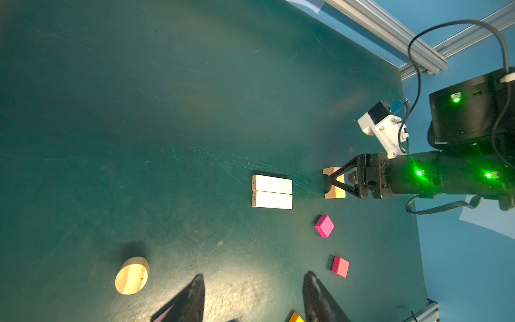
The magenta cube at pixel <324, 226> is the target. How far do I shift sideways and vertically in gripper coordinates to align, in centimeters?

right 14.3 / down 15.2

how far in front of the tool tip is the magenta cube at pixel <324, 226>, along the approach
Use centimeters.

21.6

